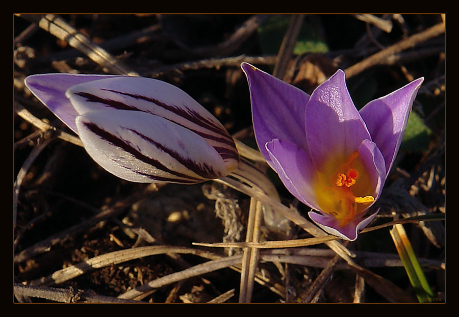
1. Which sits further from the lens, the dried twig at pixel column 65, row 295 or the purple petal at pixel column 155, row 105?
the dried twig
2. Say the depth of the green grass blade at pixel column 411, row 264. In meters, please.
0.135 meters
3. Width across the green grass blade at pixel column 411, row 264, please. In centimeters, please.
0.3 centimeters
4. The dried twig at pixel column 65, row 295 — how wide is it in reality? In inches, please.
0.1 inches
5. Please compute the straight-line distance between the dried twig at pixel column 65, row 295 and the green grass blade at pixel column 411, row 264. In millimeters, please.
67 millimeters
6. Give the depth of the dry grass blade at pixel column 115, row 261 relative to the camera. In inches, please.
5.8 inches
